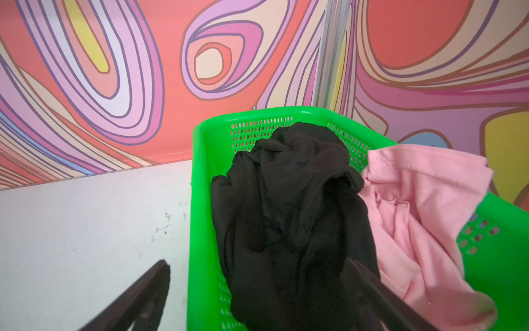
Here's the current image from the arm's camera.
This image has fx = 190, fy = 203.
Estimate the straight-line distance from the gripper tips to the pink t-shirt located at (415,214). I need it in cm.
21.2cm
Give the horizontal offset in the image from the fingertips to the basket located at (200,200). I need it in cm.
4.7cm to the left
camera to the basket located at (200,200) distance pls
I need it in cm.
16.8cm
